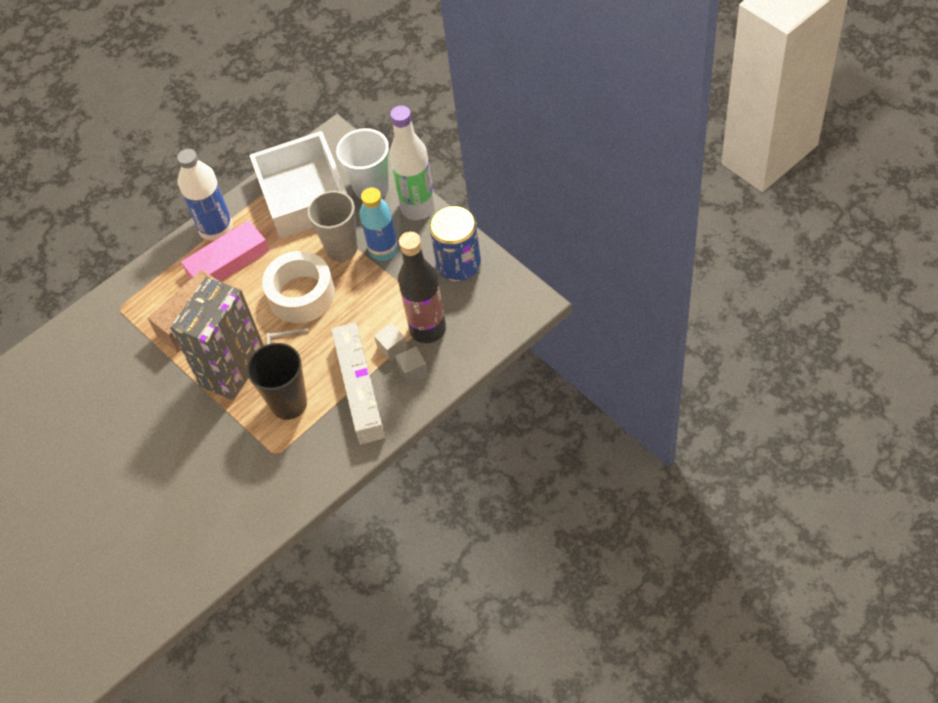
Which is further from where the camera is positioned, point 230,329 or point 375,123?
point 375,123

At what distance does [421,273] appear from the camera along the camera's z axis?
6.436 ft

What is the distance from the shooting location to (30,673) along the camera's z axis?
1862 millimetres

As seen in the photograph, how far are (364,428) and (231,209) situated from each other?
536mm

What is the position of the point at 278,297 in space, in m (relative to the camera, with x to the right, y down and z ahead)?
(-0.303, -0.086, 2.111)

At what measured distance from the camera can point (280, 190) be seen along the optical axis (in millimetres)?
2287

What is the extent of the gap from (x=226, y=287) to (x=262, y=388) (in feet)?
0.533

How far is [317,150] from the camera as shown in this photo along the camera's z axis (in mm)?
2305

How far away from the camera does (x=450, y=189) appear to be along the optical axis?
3456mm

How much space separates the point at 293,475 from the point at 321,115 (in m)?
1.846

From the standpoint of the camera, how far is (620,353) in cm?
278.4

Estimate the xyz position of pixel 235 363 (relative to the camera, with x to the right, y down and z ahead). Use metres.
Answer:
(-0.358, 0.019, 2.034)

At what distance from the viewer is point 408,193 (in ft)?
7.135

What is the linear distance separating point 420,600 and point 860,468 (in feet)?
3.321

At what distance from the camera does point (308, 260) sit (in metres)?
2.145

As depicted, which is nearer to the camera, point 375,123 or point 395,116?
point 395,116
